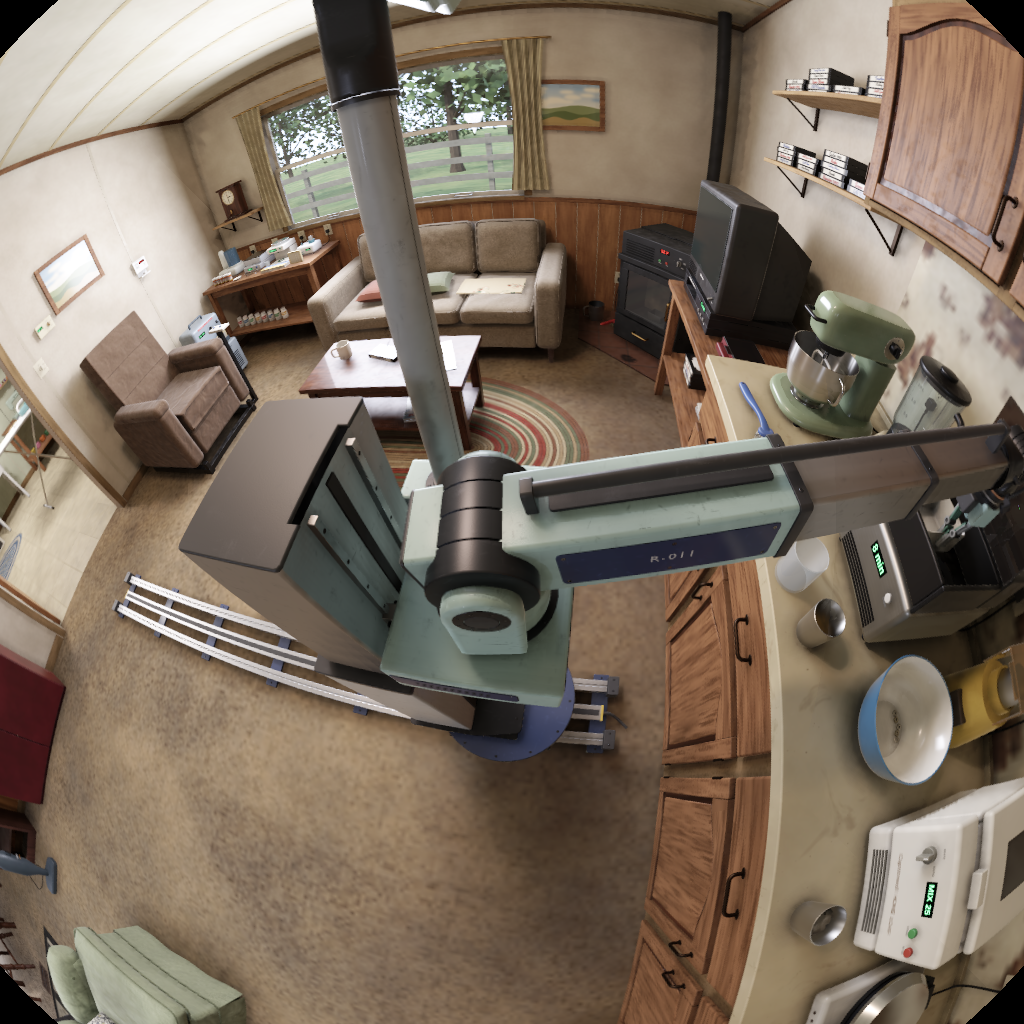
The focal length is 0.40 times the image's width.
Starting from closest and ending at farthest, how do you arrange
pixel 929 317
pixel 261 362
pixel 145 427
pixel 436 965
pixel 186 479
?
1. pixel 929 317
2. pixel 436 965
3. pixel 145 427
4. pixel 186 479
5. pixel 261 362

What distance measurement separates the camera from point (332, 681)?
4.834 feet

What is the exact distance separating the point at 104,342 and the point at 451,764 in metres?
3.191

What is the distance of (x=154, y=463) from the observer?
2125 millimetres

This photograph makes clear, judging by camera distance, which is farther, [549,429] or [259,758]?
[549,429]

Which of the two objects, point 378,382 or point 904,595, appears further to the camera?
point 378,382

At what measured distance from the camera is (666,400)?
230.9cm

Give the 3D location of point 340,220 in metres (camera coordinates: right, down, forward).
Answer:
(-1.354, -2.301, 2.491)

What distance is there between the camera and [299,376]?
275.8cm

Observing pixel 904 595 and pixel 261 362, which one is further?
pixel 261 362

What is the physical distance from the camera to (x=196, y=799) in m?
1.117

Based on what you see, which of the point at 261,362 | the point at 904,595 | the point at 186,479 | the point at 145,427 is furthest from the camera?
the point at 261,362

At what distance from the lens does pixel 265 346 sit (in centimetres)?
316.8

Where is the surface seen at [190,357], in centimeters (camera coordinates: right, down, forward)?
(-222.1, -106.8, 210.2)

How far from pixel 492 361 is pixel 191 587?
231.6 centimetres

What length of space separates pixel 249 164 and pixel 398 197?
3.677 meters

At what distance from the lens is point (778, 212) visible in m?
1.395

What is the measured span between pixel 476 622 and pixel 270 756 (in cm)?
159.1

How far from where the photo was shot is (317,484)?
1.913 ft

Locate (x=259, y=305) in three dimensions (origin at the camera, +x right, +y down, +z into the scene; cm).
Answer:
(-249.9, -204.4, 319.4)

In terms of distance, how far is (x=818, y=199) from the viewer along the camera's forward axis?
40.61 inches

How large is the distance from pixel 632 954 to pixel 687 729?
945 mm

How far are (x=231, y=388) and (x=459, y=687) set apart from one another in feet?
9.333
